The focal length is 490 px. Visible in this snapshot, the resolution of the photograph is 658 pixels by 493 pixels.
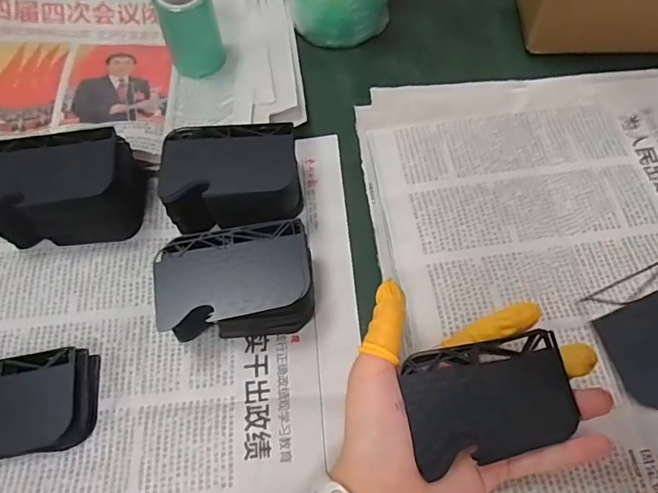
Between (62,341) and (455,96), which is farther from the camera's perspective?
(455,96)

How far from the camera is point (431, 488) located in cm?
22.8

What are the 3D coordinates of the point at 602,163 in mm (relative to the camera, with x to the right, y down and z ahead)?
(201, -61, 353)

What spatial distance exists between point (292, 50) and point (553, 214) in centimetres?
24.8

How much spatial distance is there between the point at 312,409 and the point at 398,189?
165 mm

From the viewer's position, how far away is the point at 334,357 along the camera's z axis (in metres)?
0.306

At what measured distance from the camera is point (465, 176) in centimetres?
35.7

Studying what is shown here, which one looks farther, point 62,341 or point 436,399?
point 62,341

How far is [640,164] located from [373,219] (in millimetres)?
204

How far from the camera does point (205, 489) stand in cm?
27.2

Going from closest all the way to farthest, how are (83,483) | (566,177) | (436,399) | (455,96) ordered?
(436,399) → (83,483) → (566,177) → (455,96)

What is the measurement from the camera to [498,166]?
0.360 meters

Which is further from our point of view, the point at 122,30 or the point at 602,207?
the point at 122,30

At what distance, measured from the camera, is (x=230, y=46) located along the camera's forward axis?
1.389 ft

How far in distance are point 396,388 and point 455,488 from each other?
2.18 inches

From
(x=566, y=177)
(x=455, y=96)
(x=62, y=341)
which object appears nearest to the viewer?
(x=62, y=341)

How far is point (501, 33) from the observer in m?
0.417

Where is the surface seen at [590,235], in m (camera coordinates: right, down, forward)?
(0.181, -0.008, 0.330)

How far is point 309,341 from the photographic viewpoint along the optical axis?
1.027 ft

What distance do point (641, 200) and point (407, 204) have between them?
16.7cm

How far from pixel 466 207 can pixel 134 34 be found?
12.21 inches

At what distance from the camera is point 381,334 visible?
252 mm

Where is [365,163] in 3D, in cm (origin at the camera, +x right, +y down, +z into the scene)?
(2.8, -6.2, 37.0)
